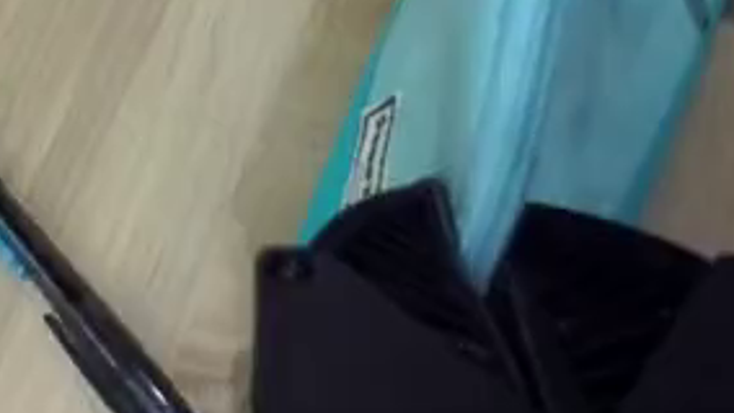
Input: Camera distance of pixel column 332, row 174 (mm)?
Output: approximately 275 mm
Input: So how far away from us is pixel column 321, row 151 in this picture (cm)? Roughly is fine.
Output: approximately 29 cm
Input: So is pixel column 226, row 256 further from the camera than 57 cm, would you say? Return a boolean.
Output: false
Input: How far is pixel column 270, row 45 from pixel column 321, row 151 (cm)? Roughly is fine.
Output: approximately 4 cm
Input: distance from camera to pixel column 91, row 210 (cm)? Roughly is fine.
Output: approximately 27 cm
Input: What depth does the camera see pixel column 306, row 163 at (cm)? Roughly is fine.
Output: approximately 28 cm
